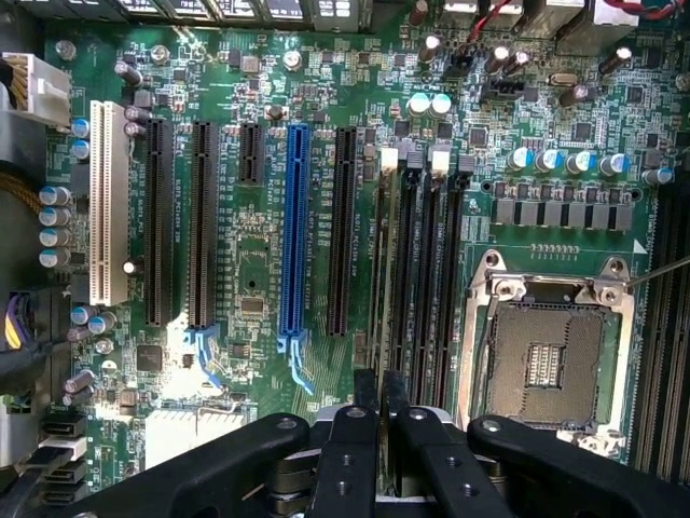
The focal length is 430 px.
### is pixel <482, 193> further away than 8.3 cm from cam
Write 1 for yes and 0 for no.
1

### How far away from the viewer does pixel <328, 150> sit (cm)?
Around 19.0 cm

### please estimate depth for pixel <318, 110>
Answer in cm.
Around 18.8 cm

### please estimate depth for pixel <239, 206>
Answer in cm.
Around 19.3 cm

